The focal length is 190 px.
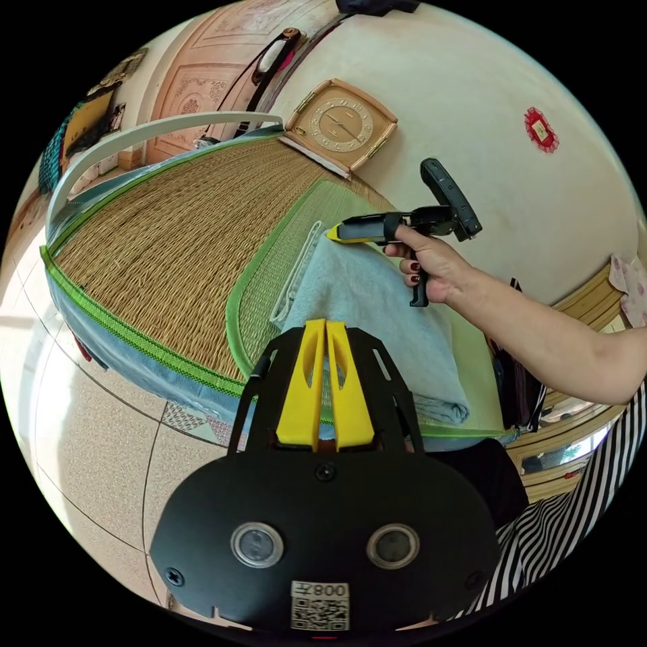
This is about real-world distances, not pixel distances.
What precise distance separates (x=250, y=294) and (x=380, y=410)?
9.33 inches

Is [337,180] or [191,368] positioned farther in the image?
[337,180]

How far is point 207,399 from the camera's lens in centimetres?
20.6

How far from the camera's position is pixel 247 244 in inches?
11.31

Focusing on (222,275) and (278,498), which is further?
(222,275)

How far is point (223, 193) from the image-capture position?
0.303m

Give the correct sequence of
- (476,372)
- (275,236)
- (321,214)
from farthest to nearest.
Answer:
(476,372) → (321,214) → (275,236)

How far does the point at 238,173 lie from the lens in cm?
35.6

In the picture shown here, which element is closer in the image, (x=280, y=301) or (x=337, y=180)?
(x=280, y=301)

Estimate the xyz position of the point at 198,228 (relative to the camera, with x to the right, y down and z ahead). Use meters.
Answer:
(-0.211, -0.168, 0.242)

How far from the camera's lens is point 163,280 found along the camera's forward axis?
0.183 meters

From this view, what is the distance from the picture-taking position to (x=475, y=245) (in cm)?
98.4

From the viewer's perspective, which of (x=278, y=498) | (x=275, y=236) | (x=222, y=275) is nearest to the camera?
(x=278, y=498)

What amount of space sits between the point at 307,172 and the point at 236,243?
0.542 m

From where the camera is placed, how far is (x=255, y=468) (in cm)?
4.8

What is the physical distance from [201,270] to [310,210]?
0.346 metres

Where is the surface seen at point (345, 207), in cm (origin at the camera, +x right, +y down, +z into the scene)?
(6.3, -42.2, 57.0)

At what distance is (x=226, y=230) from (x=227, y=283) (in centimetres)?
11.7

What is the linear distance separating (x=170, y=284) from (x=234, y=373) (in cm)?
14.3

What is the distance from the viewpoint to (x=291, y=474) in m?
0.047

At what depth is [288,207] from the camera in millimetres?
401

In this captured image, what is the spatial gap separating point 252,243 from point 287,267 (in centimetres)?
7.6

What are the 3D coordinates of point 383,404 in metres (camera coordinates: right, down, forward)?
(0.023, 0.030, 0.073)
